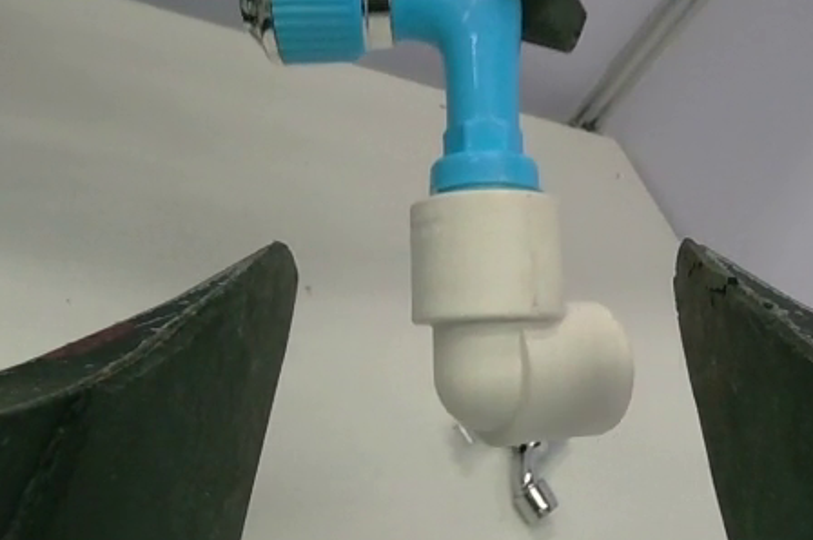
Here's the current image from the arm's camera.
(1) fingertips to the white elbow fitting at column 530, row 368 under 42 mm?
Solution: Yes.
